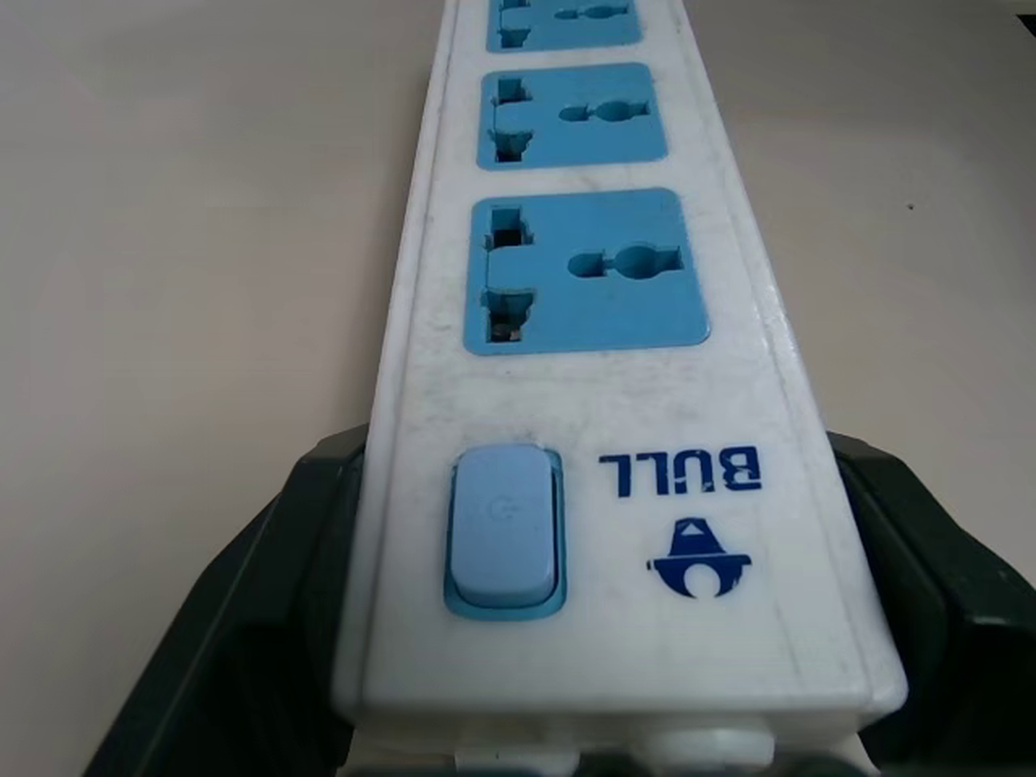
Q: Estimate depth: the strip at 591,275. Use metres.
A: 0.095 m
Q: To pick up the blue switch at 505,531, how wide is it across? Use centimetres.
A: 1.2 cm
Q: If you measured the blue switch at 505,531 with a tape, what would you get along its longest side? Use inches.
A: 0.7 in
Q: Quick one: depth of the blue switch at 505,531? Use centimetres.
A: 6.6 cm
